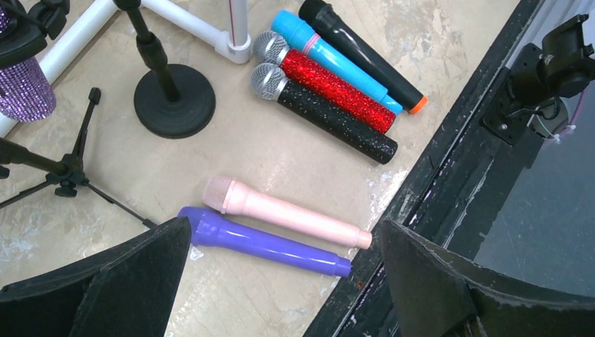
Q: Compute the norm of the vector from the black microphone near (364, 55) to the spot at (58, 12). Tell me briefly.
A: Looks like 0.40 m.
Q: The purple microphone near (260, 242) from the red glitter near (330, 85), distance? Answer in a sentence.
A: I'd say 0.24 m.
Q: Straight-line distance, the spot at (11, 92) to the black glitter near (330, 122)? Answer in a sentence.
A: I get 0.34 m.
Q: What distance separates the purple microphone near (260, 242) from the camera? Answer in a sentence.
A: The depth is 0.40 m.
